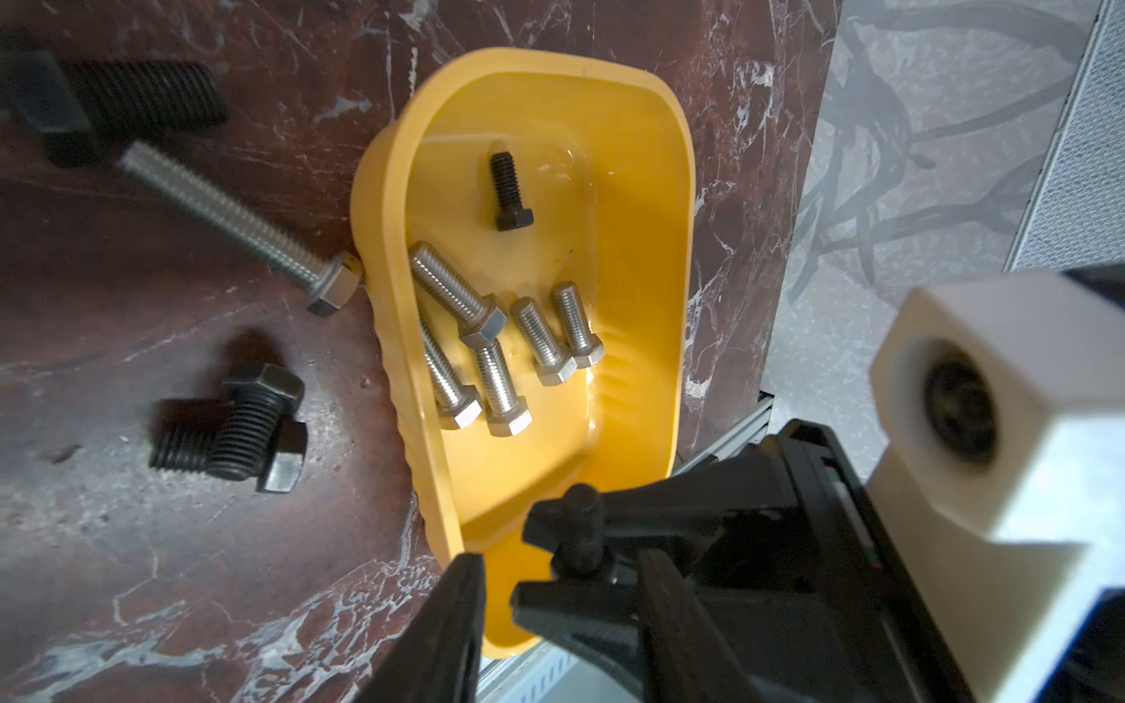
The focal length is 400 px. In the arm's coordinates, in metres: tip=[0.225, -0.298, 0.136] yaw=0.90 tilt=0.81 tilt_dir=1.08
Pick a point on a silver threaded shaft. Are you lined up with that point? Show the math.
Silver threaded shaft: pixel (154, 167)
Going straight down, the gripper lands at: (437, 468)
Offset right in the picture ≈ -0.046 m
Offset up in the picture ≈ 0.089 m
Picture right, in the arm's axes = (cos(yaw), sin(yaw)) = (cos(0.90), sin(0.90)) = (0.622, 0.783)
Picture up, in the arm's axes = (-sin(yaw), cos(yaw)) = (-0.783, 0.622)
Move = offset right × picture right + offset up × picture up = -0.046 × (0.622, 0.783) + 0.089 × (-0.783, 0.622) = (-0.098, 0.019) m
Goal = tip + move = (0.225, -0.298) + (-0.098, 0.019) = (0.127, -0.279) m
Length of the move = √((-0.098)² + 0.019²) = 0.100 m
Lined up (within 0.02 m)? 0.100 ≥ 0.02, so no
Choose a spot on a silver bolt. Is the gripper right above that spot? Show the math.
Silver bolt: pixel (587, 347)
Going straight down, the gripper lands at: (437, 468)
Offset right in the picture ≈ 0.126 m
Offset up in the picture ≈ -0.002 m
Picture right, in the arm's axes = (cos(yaw), sin(yaw)) = (cos(0.90), sin(0.90)) = (0.622, 0.783)
Picture up, in the arm's axes = (-sin(yaw), cos(yaw)) = (-0.783, 0.622)
Move = offset right × picture right + offset up × picture up = 0.126 × (0.622, 0.783) + (-0.002) × (-0.783, 0.622) = (0.080, 0.097) m
Goal = tip + move = (0.225, -0.298) + (0.080, 0.097) = (0.305, -0.201) m
Length of the move = √(0.080² + 0.097²) = 0.126 m
Lined up (within 0.02 m)? 0.126 ≥ 0.02, so no
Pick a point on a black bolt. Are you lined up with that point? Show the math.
Black bolt: pixel (513, 215)
Going straight down, the gripper lands at: (437, 468)
Offset right in the picture ≈ 0.073 m
Offset up in the picture ≈ 0.073 m
Picture right, in the arm's axes = (cos(yaw), sin(yaw)) = (cos(0.90), sin(0.90)) = (0.622, 0.783)
Picture up, in the arm's axes = (-sin(yaw), cos(yaw)) = (-0.783, 0.622)
Move = offset right × picture right + offset up × picture up = 0.073 × (0.622, 0.783) + 0.073 × (-0.783, 0.622) = (-0.012, 0.103) m
Goal = tip + move = (0.225, -0.298) + (-0.012, 0.103) = (0.213, -0.195) m
Length of the move = √((-0.012)² + 0.103²) = 0.104 m
Lined up (within 0.02 m)? 0.104 ≥ 0.02, so no
